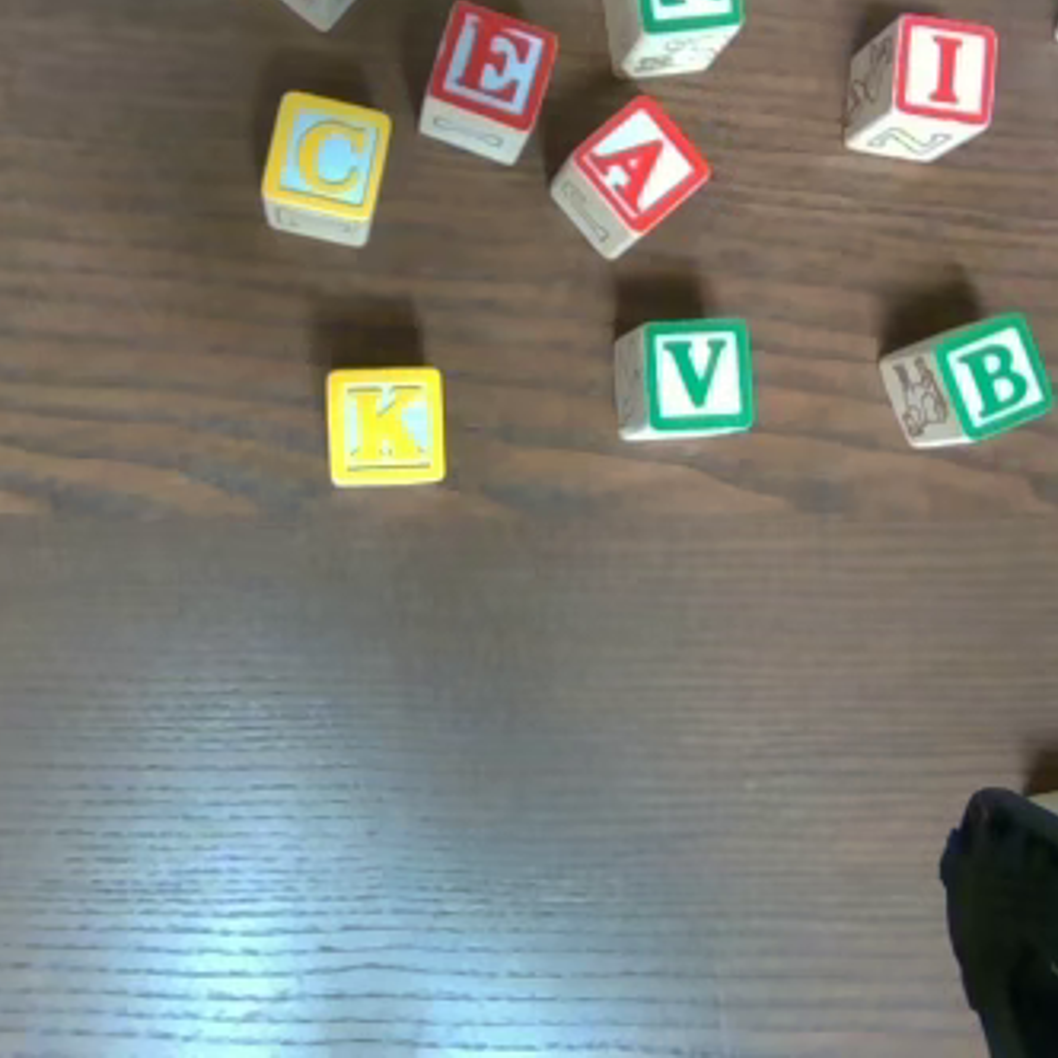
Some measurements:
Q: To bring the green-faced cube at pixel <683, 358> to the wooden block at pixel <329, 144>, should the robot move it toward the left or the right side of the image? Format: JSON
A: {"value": "left"}
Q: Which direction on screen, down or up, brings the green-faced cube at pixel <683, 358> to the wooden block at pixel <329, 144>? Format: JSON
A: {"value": "up"}
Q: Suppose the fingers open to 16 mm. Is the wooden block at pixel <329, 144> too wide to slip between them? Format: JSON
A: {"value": true}
